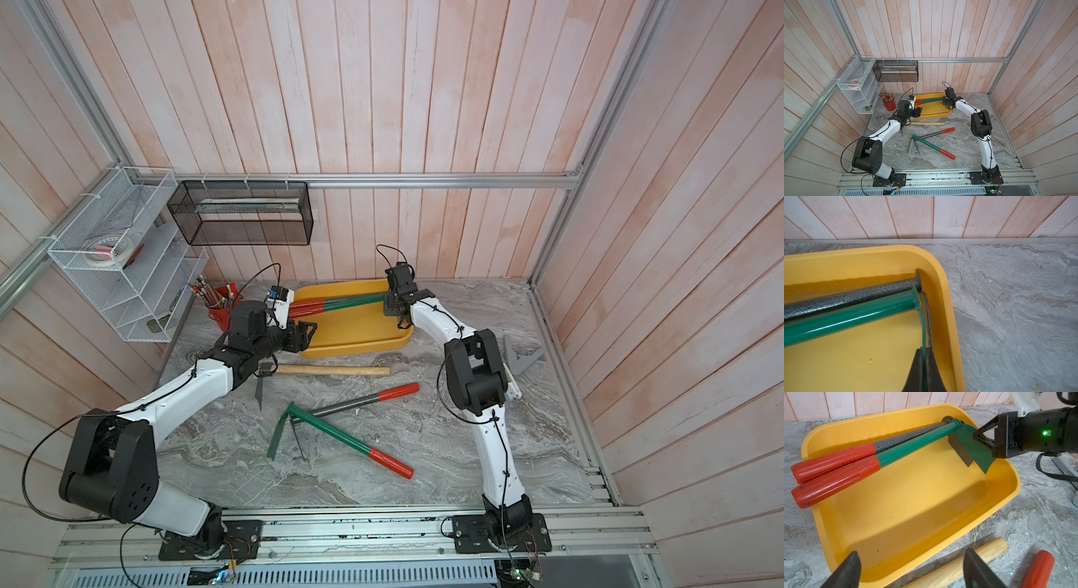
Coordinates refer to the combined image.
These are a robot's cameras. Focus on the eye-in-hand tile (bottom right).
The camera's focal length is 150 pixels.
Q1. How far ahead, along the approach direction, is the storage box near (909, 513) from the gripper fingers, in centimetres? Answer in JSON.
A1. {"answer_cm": 15.4}

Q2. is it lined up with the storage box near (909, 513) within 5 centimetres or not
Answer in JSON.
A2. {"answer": false}

